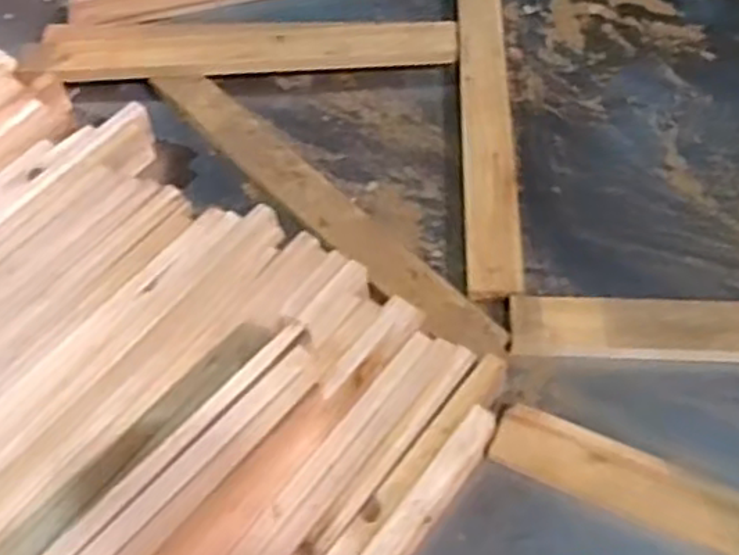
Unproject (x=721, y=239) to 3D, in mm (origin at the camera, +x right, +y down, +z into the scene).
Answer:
(336, -39, 802)

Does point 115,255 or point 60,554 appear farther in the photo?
point 115,255

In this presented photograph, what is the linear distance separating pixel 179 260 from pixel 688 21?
0.67 meters

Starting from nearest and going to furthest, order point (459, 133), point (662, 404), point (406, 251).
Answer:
point (662, 404) → point (406, 251) → point (459, 133)

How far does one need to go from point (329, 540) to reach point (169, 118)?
51.1 cm

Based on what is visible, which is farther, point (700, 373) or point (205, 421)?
point (700, 373)

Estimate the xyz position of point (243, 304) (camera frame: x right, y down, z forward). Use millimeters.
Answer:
(-112, 22, 724)

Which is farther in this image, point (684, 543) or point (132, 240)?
point (132, 240)

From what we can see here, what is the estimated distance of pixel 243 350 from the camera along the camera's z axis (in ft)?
2.33

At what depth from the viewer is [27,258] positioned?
0.76 m

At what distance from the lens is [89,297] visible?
0.74 meters

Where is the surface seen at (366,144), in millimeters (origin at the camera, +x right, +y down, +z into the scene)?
(-4, -146, 890)

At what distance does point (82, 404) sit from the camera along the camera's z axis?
686 millimetres

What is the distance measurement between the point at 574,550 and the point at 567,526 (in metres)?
0.02

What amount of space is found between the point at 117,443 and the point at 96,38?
1.723 ft

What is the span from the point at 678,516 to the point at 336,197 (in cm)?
41.0

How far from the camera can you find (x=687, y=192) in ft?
2.75

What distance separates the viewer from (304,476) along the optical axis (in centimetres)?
62.7

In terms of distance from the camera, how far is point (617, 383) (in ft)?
2.34

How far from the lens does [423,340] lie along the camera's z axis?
2.291 ft

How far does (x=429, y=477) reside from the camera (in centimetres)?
62.6

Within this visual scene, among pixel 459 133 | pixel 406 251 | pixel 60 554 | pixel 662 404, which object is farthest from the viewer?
pixel 459 133

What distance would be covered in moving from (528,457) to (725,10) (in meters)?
0.65
